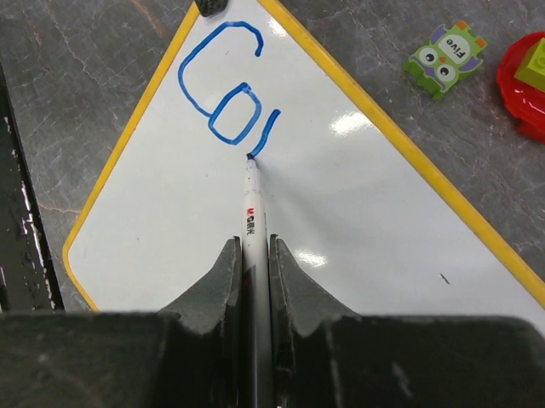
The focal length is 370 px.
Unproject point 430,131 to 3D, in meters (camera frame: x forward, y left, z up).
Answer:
(0.361, -0.153, 0.071)

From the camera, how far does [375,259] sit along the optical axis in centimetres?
17.0

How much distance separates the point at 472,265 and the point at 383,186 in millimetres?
48

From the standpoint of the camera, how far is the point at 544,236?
1.142 feet

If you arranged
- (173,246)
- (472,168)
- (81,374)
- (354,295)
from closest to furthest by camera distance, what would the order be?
(81,374) < (354,295) < (173,246) < (472,168)

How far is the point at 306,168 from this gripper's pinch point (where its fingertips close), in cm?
4.8

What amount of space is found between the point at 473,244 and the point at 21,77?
0.424 meters

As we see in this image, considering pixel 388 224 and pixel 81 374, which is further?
pixel 388 224

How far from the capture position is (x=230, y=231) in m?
0.208

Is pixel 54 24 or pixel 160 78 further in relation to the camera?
pixel 54 24

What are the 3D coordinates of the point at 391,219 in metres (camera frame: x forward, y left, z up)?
(0.162, -0.052, -0.007)

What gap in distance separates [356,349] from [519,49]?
1.363 feet

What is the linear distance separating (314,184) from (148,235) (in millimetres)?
128

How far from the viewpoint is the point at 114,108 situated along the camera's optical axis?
1.180ft

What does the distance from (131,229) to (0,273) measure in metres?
0.185

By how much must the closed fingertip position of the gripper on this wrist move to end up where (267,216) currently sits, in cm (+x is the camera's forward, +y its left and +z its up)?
(4.3, -0.3, 1.1)

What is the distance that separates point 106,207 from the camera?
257 millimetres

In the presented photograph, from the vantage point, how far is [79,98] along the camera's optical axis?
1.184ft

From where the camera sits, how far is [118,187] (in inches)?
9.65

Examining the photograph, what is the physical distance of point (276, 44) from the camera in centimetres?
16.5

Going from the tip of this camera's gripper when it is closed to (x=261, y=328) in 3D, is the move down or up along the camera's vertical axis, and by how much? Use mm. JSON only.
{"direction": "down", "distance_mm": 18}

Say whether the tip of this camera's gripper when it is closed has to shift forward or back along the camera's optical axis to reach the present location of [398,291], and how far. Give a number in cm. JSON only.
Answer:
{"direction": "forward", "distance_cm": 2.0}

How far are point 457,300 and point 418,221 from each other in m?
0.038

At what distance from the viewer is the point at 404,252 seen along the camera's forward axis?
163 millimetres

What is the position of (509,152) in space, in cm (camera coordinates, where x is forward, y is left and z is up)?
(35.9, -22.9, 5.0)

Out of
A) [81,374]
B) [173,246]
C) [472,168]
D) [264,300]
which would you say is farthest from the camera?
[472,168]

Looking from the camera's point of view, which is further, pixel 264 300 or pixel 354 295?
pixel 354 295
